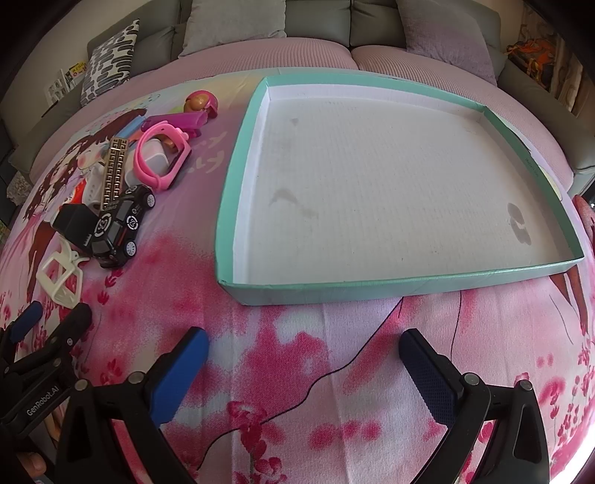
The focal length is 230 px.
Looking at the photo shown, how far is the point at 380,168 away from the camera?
149 millimetres

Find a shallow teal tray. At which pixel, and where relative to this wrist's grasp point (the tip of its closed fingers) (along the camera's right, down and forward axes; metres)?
(238,209), offset (-0.037, -0.067, -0.005)

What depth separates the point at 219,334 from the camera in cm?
10.5

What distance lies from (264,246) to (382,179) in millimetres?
93

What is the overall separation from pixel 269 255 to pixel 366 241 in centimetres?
5.4

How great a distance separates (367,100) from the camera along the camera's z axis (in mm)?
202

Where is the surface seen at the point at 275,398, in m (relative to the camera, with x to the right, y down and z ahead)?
(-0.012, 0.061, 0.090)

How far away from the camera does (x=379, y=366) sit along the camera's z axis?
96 mm

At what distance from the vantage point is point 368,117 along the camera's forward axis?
18.3 cm

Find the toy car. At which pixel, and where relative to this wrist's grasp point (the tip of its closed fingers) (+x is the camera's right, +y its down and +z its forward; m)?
[115, 227], offset (-0.125, -0.060, -0.015)

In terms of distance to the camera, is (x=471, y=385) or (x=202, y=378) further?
(x=202, y=378)

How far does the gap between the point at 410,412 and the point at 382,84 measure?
292 mm

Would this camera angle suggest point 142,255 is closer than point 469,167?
Yes

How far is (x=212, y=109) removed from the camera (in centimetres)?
19.0

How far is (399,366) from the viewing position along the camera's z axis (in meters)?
0.10

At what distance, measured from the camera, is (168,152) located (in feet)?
0.57

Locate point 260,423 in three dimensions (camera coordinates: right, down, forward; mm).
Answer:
(-19, 72, 84)

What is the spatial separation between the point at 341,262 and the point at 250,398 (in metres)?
0.08

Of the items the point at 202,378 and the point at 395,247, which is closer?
the point at 202,378
